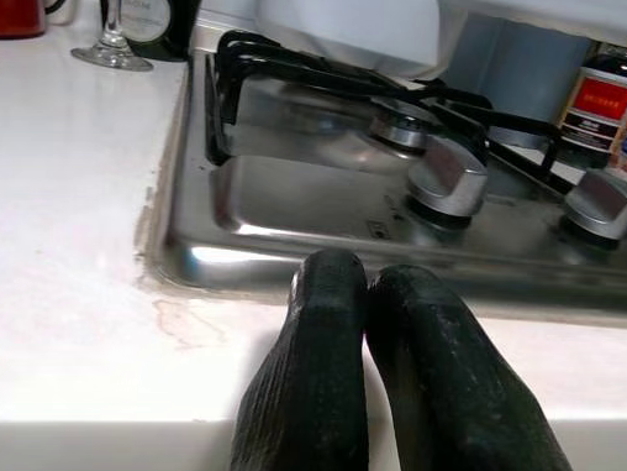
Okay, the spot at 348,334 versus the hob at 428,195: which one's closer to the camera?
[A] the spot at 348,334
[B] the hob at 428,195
[A] the spot at 348,334
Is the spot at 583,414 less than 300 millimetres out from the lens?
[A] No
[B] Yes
[B] Yes
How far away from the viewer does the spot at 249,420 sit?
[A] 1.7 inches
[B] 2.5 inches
[B] 2.5 inches
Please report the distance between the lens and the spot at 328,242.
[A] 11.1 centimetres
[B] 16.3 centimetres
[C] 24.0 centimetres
[B] 16.3 centimetres
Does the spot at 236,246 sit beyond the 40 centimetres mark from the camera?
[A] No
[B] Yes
[A] No
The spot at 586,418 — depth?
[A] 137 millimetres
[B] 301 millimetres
[A] 137 millimetres
